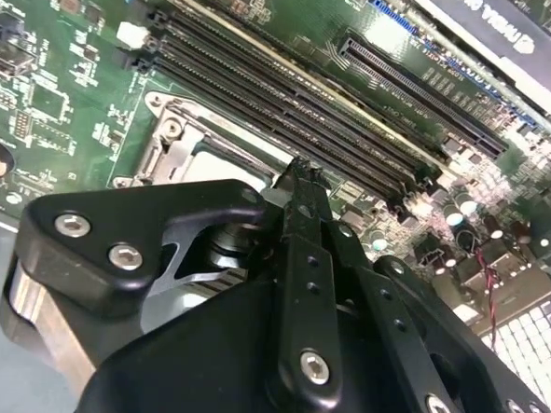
Estimate the distance between the camera and point (175,304). I need it in centimetres. Reply in plain English. 24.3 centimetres.
How far from the camera would you say point (261,295) is (centimetres)? Reply in plain English. Maybe 8.3 centimetres.
What's the straight distance from point (261,295) over to point (474,130) (centimetres)? Reply in plain English. Approximately 13.0 centimetres.
quick check: point (247,317) or point (32,61) closer to cam? Reply in plain English. That's point (247,317).
I want to know how far point (290,145) is from the camera. I need it in centimetres. Reply in plain English. Depth: 17.9 centimetres.
